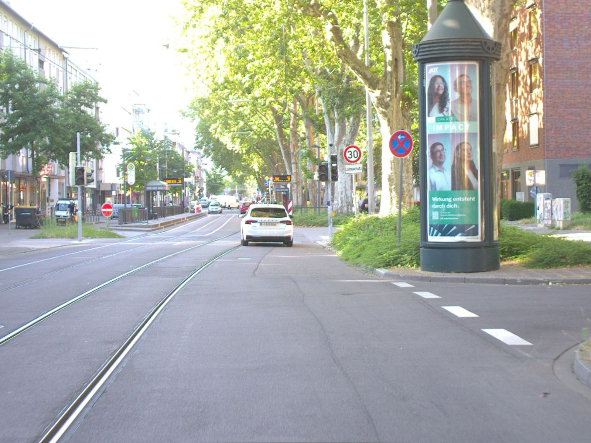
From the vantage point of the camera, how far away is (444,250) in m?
24.1

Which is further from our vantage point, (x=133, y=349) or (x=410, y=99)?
(x=410, y=99)

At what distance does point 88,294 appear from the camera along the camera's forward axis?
20426mm

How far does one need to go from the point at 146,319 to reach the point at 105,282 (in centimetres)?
725

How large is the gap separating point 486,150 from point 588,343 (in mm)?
11193

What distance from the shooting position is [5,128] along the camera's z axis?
7406 centimetres

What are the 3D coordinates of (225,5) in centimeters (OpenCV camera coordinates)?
(-236, -723, 4268)

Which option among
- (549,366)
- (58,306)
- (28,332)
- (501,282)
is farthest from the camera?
(501,282)

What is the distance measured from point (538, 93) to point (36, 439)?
67.3 metres

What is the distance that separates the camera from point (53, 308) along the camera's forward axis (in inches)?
707

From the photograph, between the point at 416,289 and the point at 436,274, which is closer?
the point at 416,289

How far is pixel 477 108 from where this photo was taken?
23.9 meters

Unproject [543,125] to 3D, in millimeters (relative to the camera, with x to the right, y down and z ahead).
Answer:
(14082, -5416, 71685)

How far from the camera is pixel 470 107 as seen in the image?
23887 mm

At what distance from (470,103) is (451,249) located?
9.04ft

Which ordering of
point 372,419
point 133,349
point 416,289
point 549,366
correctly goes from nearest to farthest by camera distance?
point 372,419
point 549,366
point 133,349
point 416,289

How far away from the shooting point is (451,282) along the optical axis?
75.9 feet

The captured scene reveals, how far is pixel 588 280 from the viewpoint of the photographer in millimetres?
21875

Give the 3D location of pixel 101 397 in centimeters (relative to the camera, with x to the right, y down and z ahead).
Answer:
(-149, 134, 972)

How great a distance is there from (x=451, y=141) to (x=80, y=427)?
16.5 metres

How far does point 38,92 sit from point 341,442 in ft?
229

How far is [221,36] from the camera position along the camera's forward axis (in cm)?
4158

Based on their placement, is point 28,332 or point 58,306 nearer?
point 28,332
